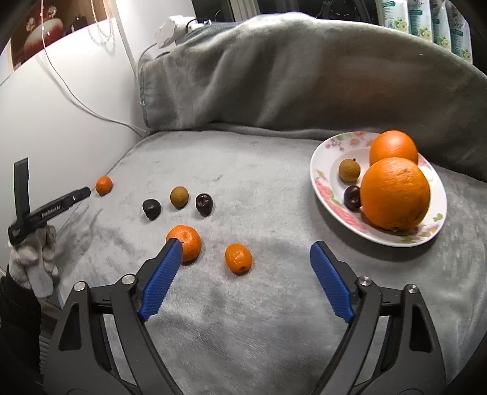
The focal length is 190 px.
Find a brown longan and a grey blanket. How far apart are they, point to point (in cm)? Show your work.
Brown longan: pixel (179, 196), depth: about 22.9 cm
Grey blanket: pixel (274, 188), depth: about 22.5 cm
Offset across the image: about 11.9 cm
Depth offset = 22.9 - 22.5 = 0.4 cm
Straight-line distance = sqrt(offset across the image^2 + depth offset^2) = sqrt(11.9^2 + 0.4^2) = 11.9 cm
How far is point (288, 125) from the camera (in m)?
0.305
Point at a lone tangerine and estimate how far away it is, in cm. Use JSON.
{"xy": [104, 185], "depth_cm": 30.3}
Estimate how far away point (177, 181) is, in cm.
27.8
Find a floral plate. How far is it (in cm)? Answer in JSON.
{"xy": [328, 188], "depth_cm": 18.2}
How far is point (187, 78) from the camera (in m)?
0.308
